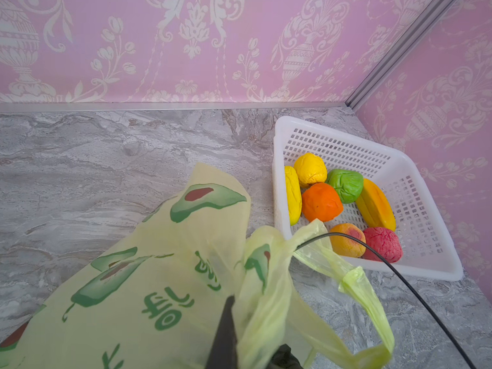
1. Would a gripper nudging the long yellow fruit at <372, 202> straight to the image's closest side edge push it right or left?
Right.
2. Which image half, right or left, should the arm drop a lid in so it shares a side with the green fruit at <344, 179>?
Right.
